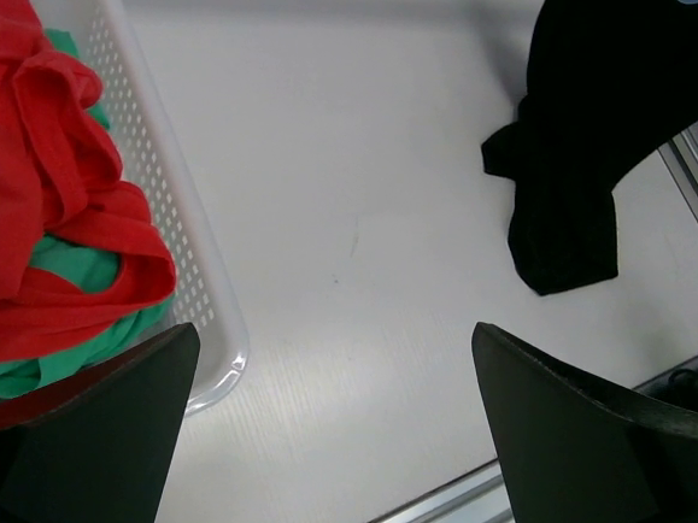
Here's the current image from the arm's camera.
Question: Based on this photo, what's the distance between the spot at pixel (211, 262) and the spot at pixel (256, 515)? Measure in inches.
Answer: 7.8

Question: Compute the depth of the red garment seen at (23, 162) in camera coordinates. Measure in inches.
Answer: 8.9

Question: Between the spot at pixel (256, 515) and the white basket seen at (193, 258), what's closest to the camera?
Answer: white basket seen at (193, 258)

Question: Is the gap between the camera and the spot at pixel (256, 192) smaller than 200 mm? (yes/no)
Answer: No

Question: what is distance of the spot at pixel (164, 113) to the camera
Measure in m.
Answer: 0.318

